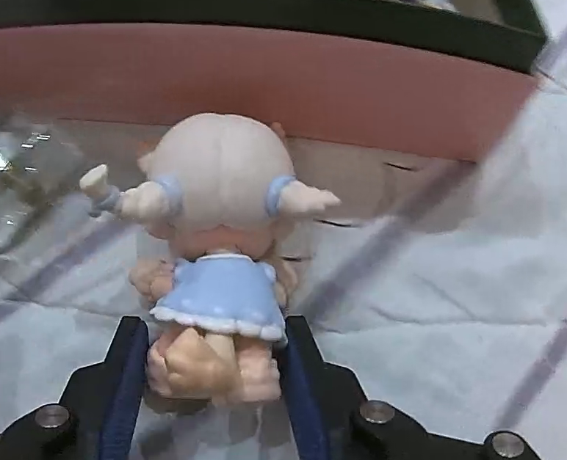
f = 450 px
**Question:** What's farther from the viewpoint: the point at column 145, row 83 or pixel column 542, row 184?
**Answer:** pixel column 542, row 184

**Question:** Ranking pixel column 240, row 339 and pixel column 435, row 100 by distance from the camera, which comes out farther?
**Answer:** pixel column 435, row 100

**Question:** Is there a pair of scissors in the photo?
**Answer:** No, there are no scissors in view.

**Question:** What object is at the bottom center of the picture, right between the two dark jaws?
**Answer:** A small doll figurine

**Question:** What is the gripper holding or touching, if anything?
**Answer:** A toy figurine in a blue dress

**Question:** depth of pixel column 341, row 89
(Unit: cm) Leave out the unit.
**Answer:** 12.4

